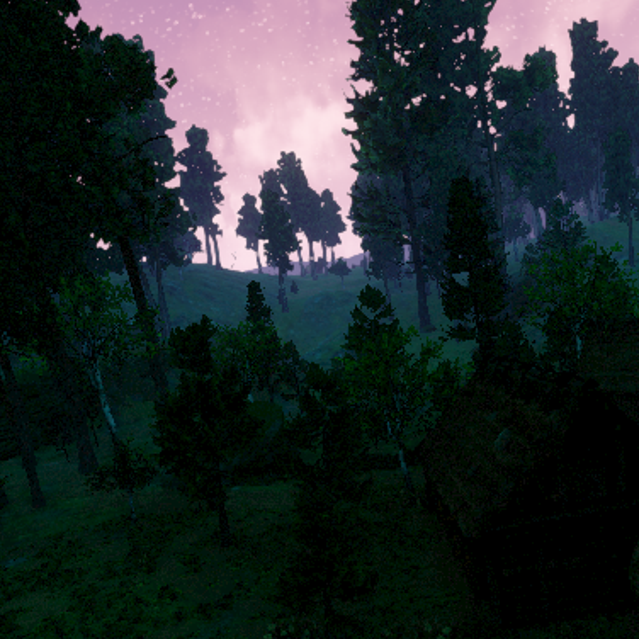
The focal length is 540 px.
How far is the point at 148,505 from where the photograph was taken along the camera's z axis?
123 feet

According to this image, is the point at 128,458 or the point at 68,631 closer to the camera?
the point at 68,631

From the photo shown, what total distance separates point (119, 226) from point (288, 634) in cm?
4105

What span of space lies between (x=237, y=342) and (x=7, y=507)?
2218cm

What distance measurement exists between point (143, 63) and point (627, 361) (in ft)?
159

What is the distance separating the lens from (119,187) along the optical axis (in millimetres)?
49577

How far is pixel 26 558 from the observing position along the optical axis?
102 ft

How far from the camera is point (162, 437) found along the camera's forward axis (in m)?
28.1

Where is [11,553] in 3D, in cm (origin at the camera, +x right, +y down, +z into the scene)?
(-1772, 1382, 3221)

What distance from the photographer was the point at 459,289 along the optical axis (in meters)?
57.2

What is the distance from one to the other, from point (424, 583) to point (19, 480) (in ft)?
125

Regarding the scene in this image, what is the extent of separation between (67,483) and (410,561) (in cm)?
3175

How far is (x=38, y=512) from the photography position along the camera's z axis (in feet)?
127

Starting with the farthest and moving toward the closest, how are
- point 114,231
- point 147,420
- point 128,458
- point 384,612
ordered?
point 147,420 > point 114,231 > point 128,458 > point 384,612

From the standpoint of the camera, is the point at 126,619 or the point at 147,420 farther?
the point at 147,420

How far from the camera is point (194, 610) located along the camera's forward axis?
22.0 m

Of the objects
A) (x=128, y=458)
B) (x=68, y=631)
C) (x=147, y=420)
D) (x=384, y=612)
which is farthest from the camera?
(x=147, y=420)

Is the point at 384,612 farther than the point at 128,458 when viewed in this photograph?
No

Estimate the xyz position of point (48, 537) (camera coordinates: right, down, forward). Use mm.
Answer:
(-16248, 13496, 33518)

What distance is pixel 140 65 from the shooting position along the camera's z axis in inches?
2143

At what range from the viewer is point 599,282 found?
44883 mm

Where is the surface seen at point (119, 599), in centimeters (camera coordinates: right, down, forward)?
(-845, 1209, 2291)

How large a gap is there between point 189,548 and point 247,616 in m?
7.62
